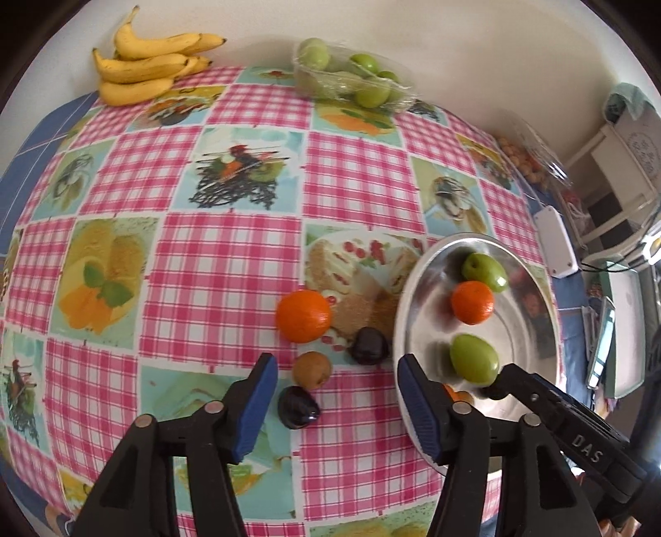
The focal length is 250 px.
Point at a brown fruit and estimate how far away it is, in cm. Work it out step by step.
Position in the image: (310, 370)
Edge pixels: (296, 359), (326, 380)
Size in pixels = sqrt((326 - 296)^2 + (380 - 359)^2) = 37 px
Actual size ≈ 2.4 cm
Distance = focal length * actual size / size in pixels = 250 * 2.4 / 37 = 16.2 cm
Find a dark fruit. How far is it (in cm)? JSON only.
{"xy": [299, 411], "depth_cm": 14.4}
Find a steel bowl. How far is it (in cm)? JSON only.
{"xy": [519, 329], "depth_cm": 24.1}
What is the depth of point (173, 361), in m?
0.151
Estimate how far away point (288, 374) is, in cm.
17.2
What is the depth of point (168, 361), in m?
0.150
